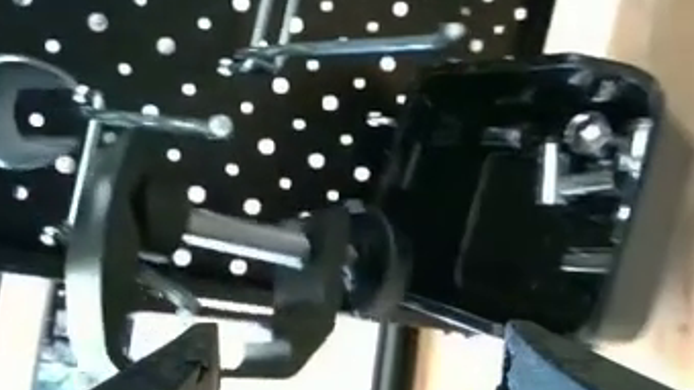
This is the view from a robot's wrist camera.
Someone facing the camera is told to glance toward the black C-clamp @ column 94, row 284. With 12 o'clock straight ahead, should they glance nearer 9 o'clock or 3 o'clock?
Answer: 3 o'clock
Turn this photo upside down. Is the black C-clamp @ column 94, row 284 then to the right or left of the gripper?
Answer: right
